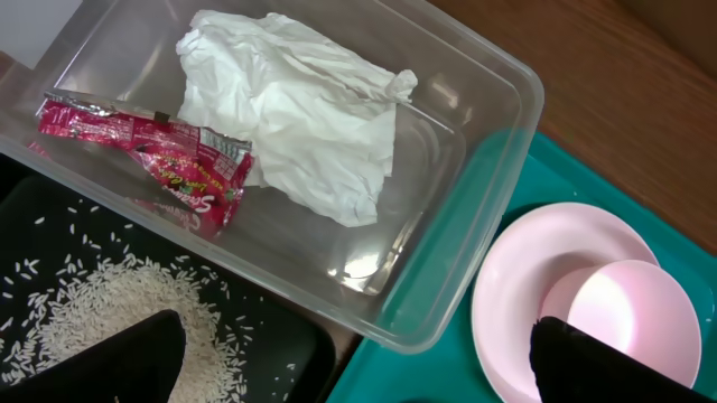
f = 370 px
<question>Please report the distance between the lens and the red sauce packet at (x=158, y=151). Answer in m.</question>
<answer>Approx. 0.255 metres</answer>
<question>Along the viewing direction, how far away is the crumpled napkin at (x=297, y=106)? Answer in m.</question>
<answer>Approx. 0.273 metres</answer>
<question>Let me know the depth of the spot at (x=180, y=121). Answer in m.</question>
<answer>Approx. 0.249 metres</answer>
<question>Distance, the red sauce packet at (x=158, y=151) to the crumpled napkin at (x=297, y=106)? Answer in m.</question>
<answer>Approx. 0.103 metres</answer>
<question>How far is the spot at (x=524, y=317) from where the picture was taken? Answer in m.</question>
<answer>Approx. 0.309 metres</answer>
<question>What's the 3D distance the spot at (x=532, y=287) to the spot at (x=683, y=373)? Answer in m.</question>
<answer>Approx. 0.139 metres</answer>
